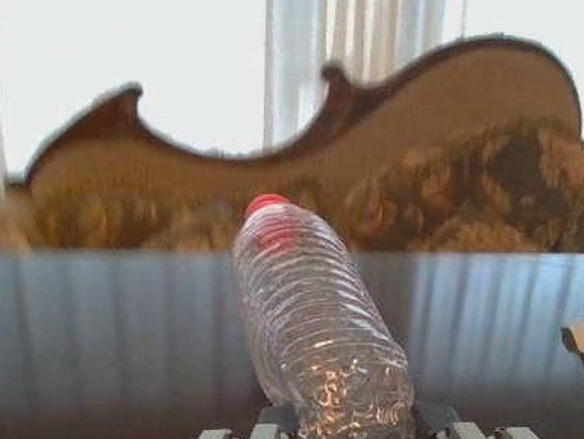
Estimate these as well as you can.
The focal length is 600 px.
hey which is further back, pixel x=574, y=82 or pixel x=276, y=8
=> Pixel x=276, y=8
Between pixel x=140, y=34 and pixel x=190, y=189, which is further from where the shot was taken?
=> Pixel x=140, y=34
Say how far pixel x=423, y=128 is from pixel x=190, y=189.
=> 2.2 ft
Please report the distance between the lens and pixel x=117, y=55.
=> 7.2 ft
How far does pixel x=423, y=128 lie from the point of view of this shot?
=> 5.6 ft
